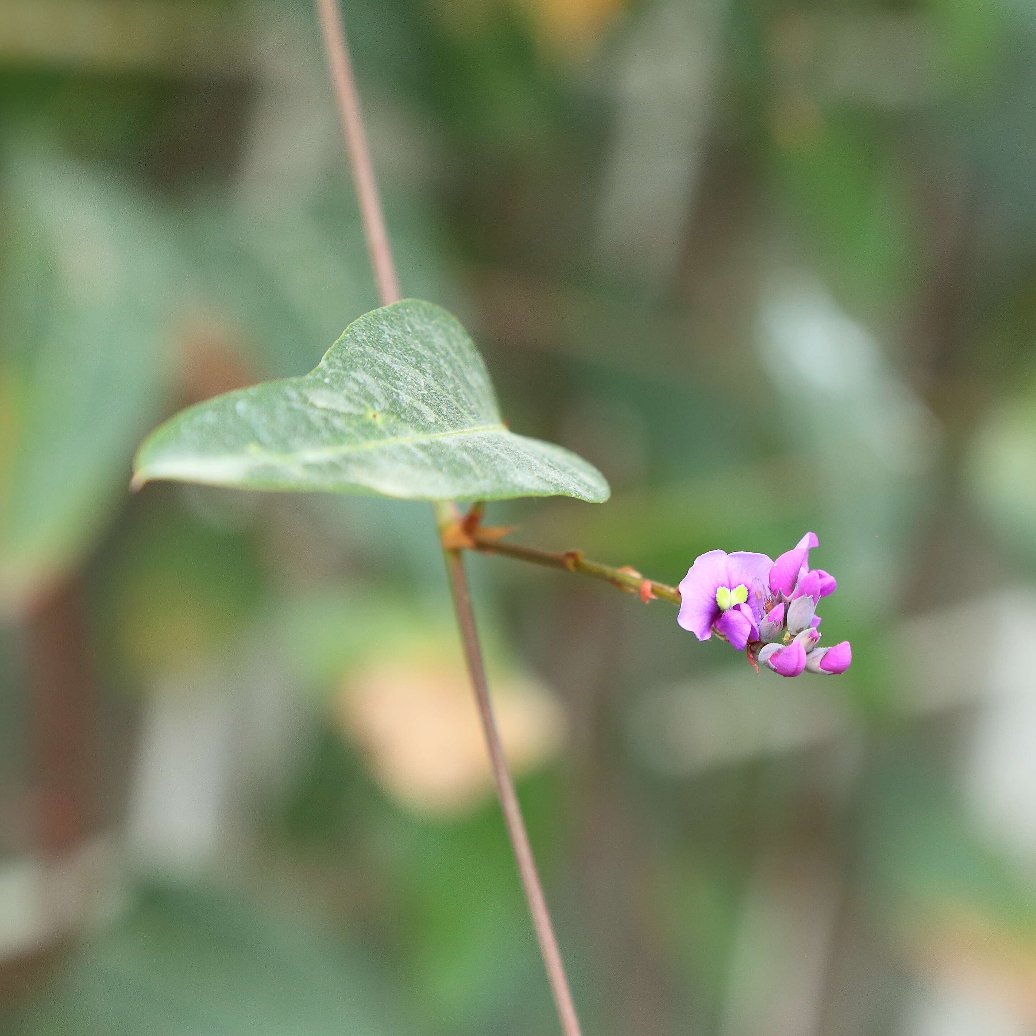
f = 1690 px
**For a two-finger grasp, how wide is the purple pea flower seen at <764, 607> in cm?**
1.3 centimetres

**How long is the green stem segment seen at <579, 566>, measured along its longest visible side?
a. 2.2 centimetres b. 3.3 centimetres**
a

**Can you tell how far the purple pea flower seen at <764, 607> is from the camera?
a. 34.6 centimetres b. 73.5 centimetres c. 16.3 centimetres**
c

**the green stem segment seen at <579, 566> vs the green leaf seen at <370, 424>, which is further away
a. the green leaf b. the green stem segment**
b

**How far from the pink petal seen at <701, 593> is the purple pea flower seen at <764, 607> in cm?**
0.9 centimetres

